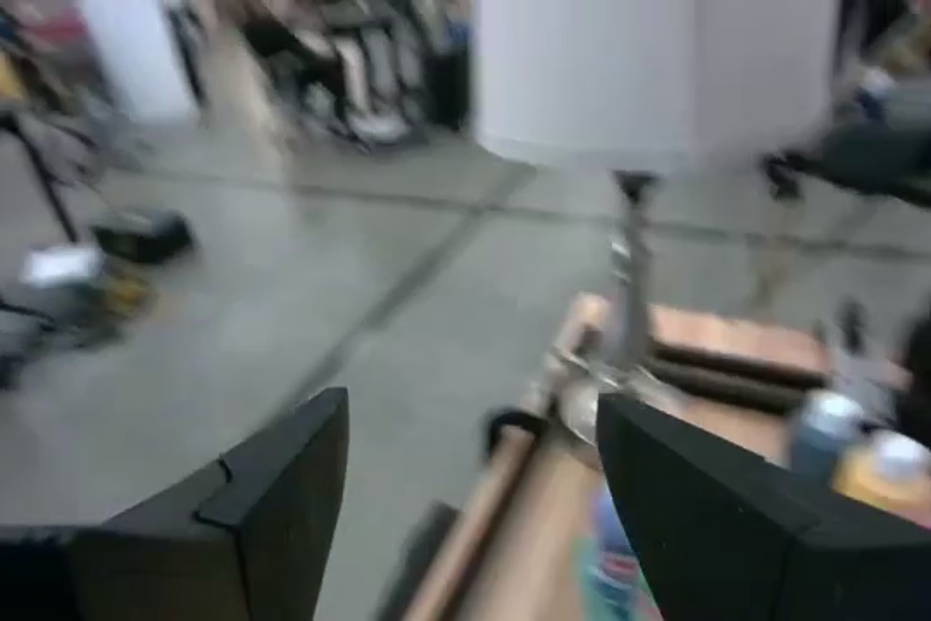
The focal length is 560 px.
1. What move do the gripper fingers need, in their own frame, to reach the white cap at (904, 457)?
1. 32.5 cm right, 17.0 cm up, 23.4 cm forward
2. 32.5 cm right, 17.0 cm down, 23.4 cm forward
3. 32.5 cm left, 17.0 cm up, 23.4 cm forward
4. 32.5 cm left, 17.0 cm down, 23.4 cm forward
2.
